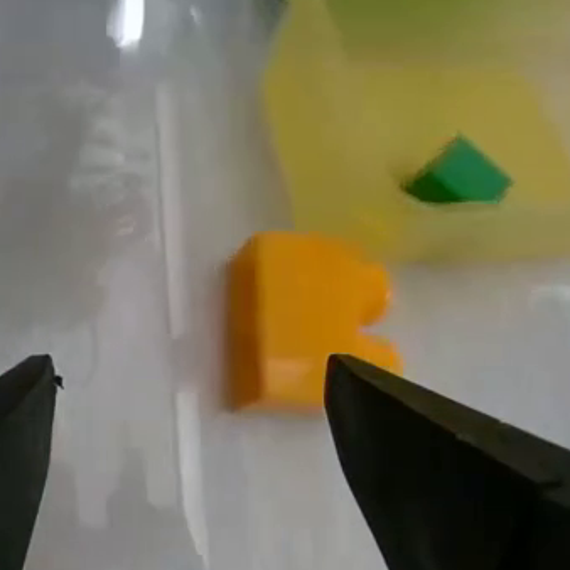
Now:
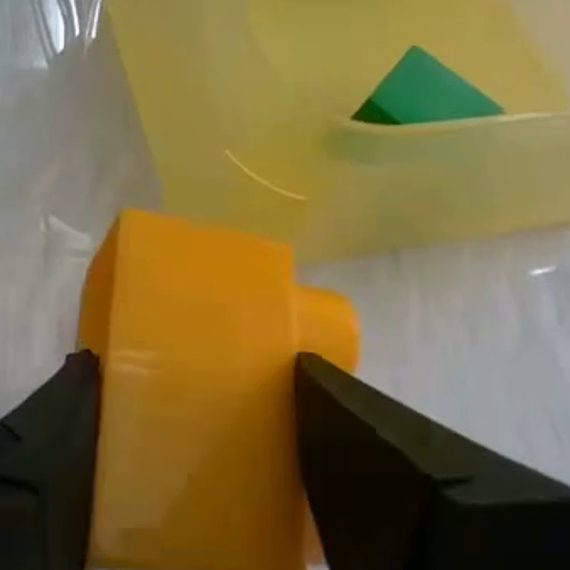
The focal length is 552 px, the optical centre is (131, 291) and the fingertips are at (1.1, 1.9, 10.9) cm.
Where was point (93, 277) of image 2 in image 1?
[235, 278]
